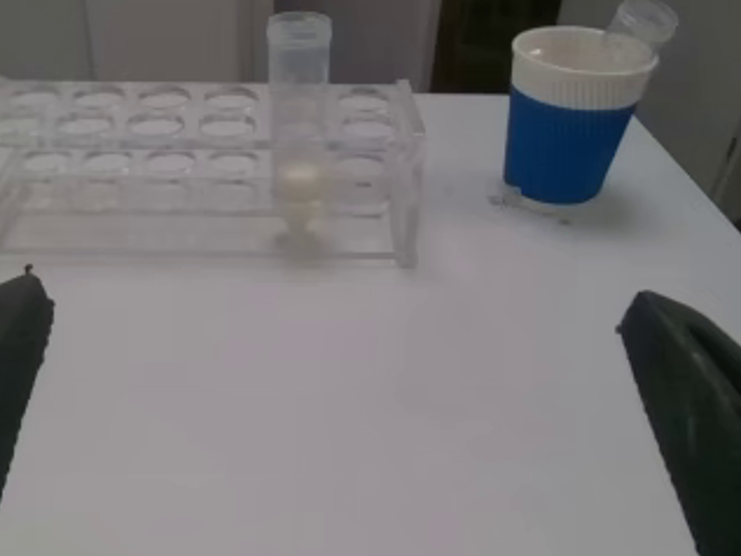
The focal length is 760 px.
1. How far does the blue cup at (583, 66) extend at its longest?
10.2 centimeters
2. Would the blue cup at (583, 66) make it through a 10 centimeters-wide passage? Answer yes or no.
Yes
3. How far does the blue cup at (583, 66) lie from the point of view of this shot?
43.7 centimeters
